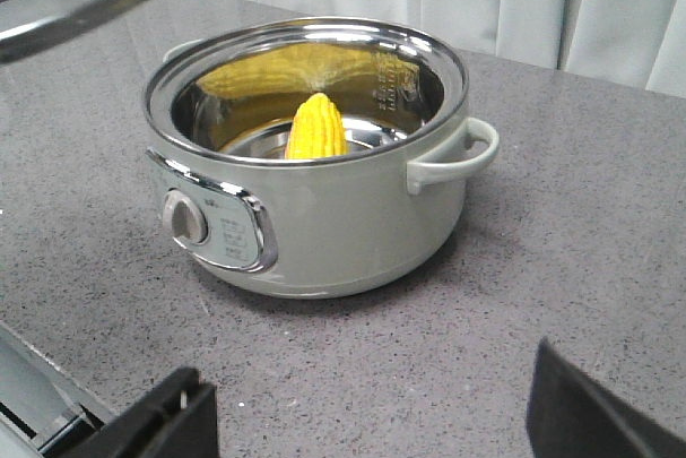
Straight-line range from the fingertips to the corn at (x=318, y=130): 346 millimetres.
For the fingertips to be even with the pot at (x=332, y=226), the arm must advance 241 millimetres.
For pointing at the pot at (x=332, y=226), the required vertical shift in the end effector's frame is down.
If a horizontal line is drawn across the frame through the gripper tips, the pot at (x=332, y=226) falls above it.
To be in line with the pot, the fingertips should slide 21 millimetres left.
